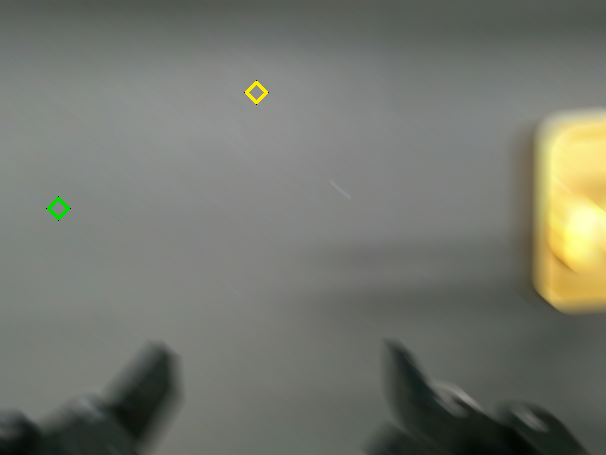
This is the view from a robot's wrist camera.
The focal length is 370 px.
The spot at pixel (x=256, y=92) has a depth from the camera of 506 mm.
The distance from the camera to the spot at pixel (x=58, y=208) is 542 mm.
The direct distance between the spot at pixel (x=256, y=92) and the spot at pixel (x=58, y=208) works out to 342 mm.
